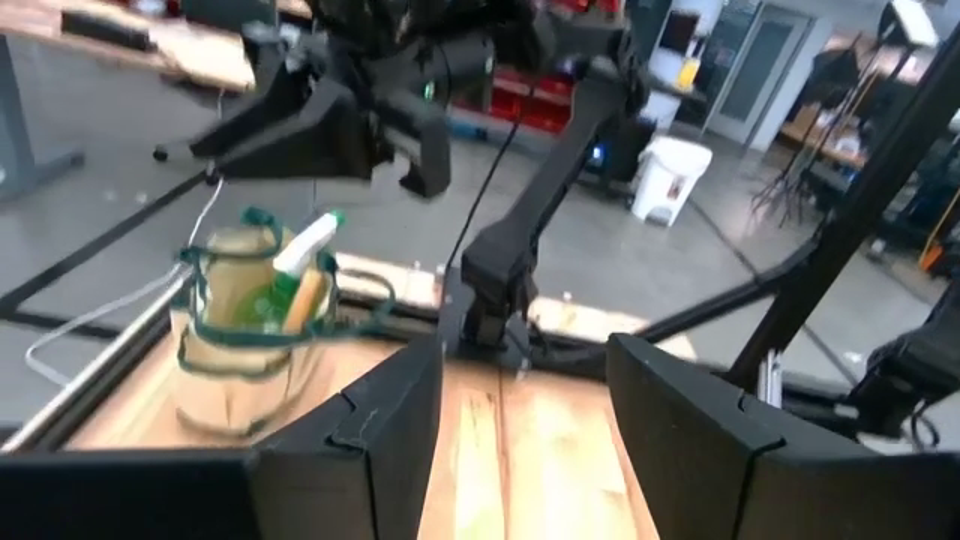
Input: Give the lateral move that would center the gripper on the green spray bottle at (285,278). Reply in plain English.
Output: With respect to the gripper tips, the lateral displacement of the green spray bottle at (285,278) is 20.7cm to the left.
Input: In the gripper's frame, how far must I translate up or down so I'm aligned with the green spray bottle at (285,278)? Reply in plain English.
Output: The up/down move of the end effector in its own frame that lines it up with the green spray bottle at (285,278) is 11.1cm down.
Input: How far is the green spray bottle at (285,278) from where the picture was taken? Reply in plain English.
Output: The green spray bottle at (285,278) lies at roughly 47.8cm from the camera.
